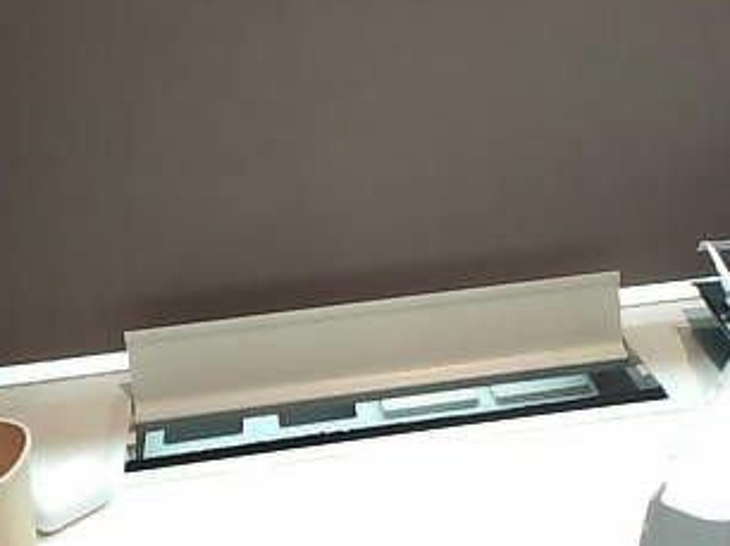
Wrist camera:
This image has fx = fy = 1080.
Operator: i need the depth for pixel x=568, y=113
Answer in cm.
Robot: I'd say 79.5 centimeters.
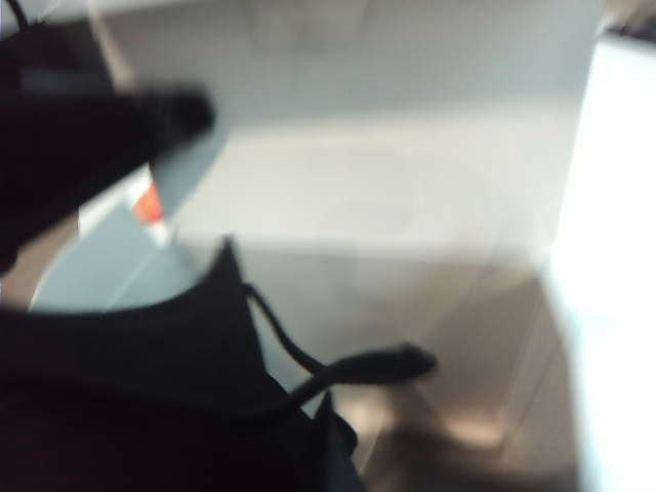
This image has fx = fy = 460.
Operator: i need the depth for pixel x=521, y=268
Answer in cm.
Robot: I'd say 16.4 centimeters.
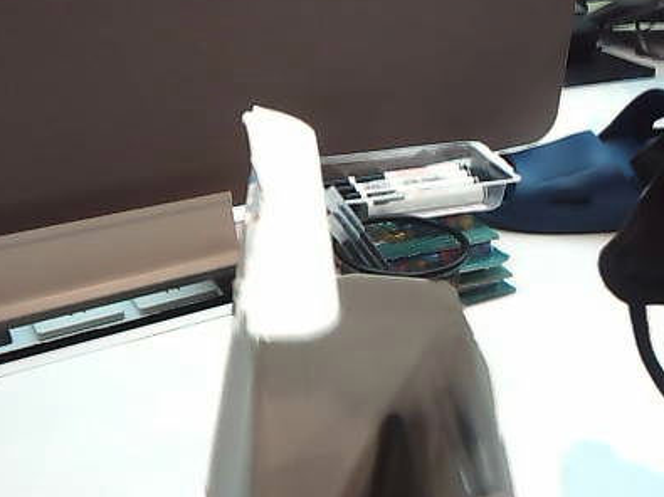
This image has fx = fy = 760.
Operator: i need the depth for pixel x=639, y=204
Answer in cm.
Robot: I'd say 27.8 centimeters.
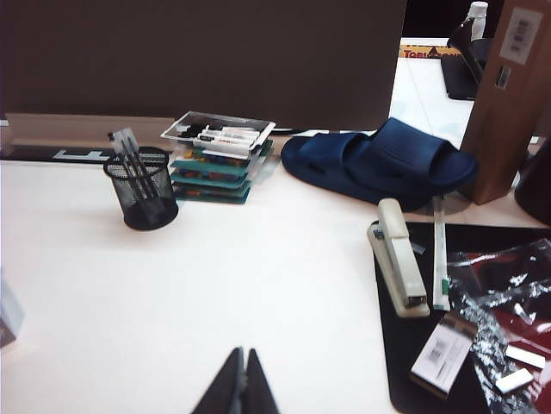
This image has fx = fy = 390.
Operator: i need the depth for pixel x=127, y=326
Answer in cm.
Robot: I'd say 46.0 centimeters.
